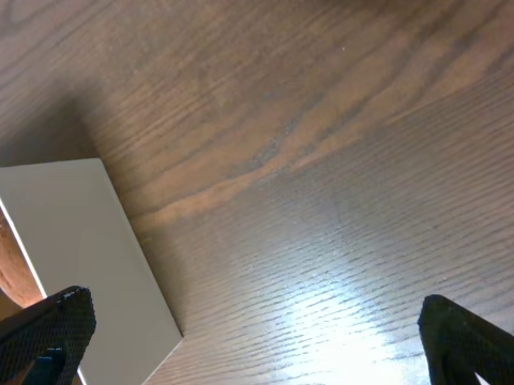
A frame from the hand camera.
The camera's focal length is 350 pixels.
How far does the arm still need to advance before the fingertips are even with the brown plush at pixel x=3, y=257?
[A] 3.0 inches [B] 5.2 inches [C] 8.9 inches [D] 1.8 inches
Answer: B
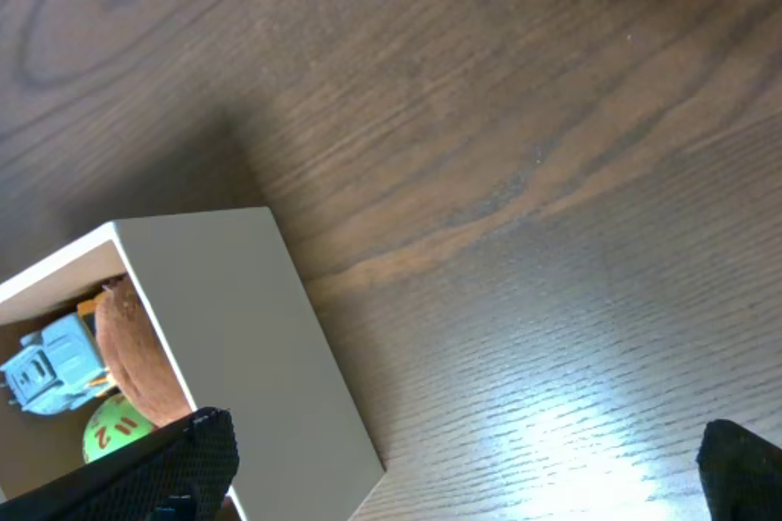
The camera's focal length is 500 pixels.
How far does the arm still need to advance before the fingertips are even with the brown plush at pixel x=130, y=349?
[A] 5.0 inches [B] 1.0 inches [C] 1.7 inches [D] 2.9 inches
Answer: A
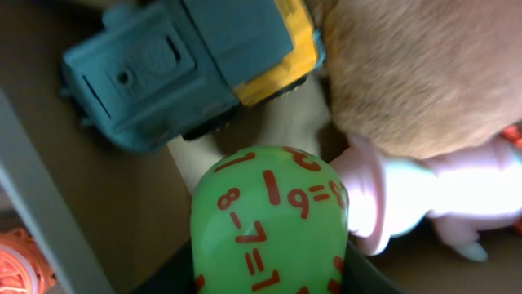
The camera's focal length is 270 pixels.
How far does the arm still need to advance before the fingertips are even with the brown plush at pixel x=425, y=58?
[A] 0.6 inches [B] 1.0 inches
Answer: A
